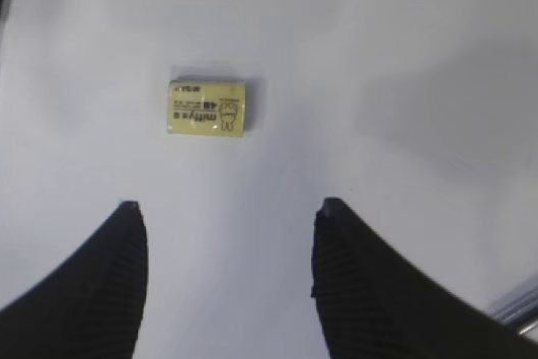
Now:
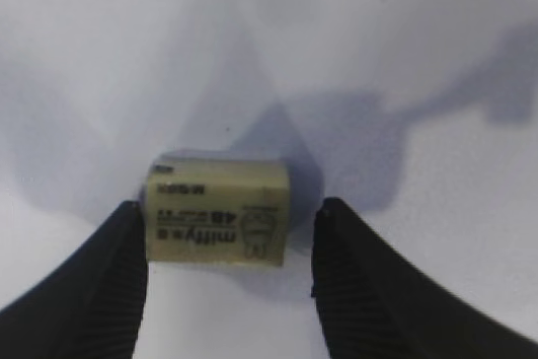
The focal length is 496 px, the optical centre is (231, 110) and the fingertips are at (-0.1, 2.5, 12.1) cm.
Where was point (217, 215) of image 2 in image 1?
[206, 104]
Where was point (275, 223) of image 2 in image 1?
[237, 109]
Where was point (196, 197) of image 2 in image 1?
[195, 93]
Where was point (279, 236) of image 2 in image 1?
[240, 118]
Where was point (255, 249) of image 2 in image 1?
[227, 125]
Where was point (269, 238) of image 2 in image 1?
[234, 118]
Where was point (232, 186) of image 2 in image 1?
[214, 87]
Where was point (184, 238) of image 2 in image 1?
[188, 118]
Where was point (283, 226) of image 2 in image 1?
[242, 113]
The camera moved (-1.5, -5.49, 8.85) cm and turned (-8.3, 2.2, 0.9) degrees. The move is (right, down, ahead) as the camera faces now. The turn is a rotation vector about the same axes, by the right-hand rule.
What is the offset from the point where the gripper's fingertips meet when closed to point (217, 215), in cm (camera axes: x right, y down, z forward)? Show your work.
Match in image 1: (206, 104)
Lens distortion: small
Corrected for the turn = (206, 104) rotated by (8.3, -2.2, -0.9) degrees = (186, 32)
Parallax in y = 32 - 215 = -183 px
Pixels from centre = 32 - 110 = -78 px
Depth = (focal length · move down - pixels from centre · move ahead) / parallax = (496 · (-5.49) - (-78) · 8.85) / (-183) = (-2723.04 - (-690.3)) / (-183) = -2032.74 / (-183) = 11.1 cm
Right of the camera = (x - centre x) · depth / focal length = (217 - 231) · 11.1 / 496 = -0.3 cm
Down from the camera = (y - centre y) · depth / focal length = (215 - 110) · 11.1 / 496 = 2.3 cm
Offset = (right, down, depth) - fingertips = (-0.3, 2.3, 11.1) - (-0.1, 2.5, 12.1) = (-0.2, -0.2, -1.0) cm
Between the fingers? yes
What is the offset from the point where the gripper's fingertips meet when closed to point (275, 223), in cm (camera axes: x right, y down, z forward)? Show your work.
Match in image 1: (237, 109)
Lens distortion: small
Corrected for the turn = (237, 109) rotated by (8.3, -2.2, -0.9) degrees = (217, 37)
Parallax in y = 37 - 223 = -186 px
Pixels from centre = 37 - 110 = -73 px
Depth = (focal length · move down - pixels from centre · move ahead) / parallax = (496 · (-5.49) - (-73) · 8.85) / (-186) = (-2723.04 - (-646.05)) / (-186) = -2076.99 / (-186) = 11.2 cm
Right of the camera = (x - centre x) · depth / focal length = (275 - 231) · 11.2 / 496 = 1.0 cm
Down from the camera = (y - centre y) · depth / focal length = (223 - 110) · 11.2 / 496 = 2.6 cm
Offset = (right, down, depth) - fingertips = (1.0, 2.6, 11.2) - (-0.1, 2.5, 12.1) = (1.1, 0.1, -0.9) cm
Between the fingers? yes
